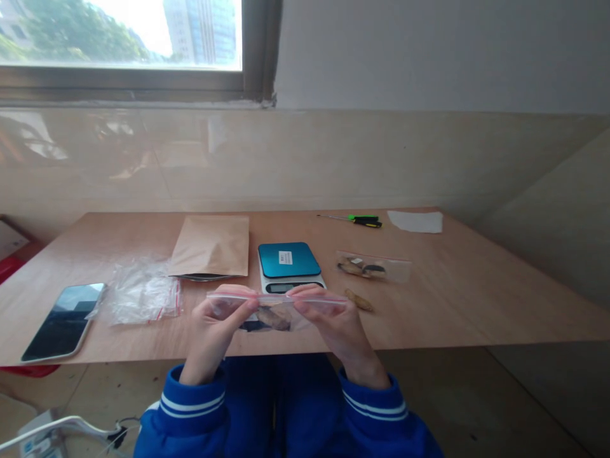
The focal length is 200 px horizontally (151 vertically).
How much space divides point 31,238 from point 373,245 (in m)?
1.100

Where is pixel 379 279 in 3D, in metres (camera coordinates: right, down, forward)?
(0.160, 0.151, 0.514)

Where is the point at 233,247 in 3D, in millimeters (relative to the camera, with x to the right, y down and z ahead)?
(-167, 58, 456)

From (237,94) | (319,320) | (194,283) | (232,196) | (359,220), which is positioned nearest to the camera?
(319,320)

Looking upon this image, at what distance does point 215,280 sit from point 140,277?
0.526 feet

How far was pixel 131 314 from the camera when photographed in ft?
0.984

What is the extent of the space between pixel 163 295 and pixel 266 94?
0.607 m

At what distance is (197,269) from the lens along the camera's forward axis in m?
0.385

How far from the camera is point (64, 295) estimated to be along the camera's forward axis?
295 millimetres

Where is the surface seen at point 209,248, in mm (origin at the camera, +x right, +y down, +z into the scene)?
(-219, 60, 432)

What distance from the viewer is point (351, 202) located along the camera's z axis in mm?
731

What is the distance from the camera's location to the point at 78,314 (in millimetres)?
279

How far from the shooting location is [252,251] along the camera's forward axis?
19.83 inches

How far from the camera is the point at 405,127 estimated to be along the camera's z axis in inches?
24.00

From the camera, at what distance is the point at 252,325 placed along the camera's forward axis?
234 mm

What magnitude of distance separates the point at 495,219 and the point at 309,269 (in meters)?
0.816

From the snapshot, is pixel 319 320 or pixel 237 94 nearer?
pixel 319 320

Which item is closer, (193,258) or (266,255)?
(193,258)

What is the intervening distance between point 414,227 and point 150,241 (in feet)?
2.615

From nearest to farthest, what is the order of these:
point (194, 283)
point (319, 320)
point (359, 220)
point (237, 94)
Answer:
point (319, 320) < point (194, 283) < point (237, 94) < point (359, 220)

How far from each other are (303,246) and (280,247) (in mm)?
60

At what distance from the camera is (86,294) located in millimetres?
309

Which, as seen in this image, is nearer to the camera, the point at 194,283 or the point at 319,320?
the point at 319,320
